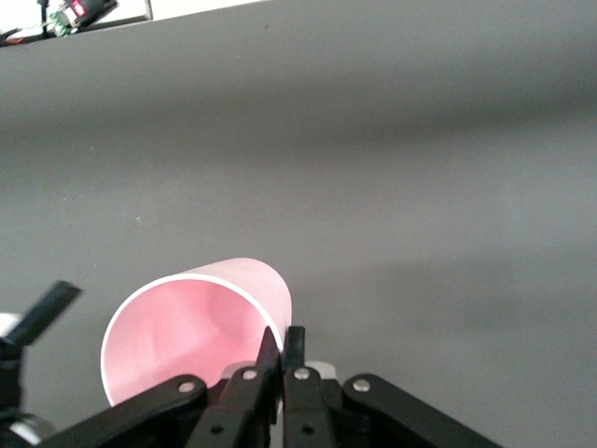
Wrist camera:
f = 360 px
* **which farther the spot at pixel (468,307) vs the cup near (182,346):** The spot at pixel (468,307)
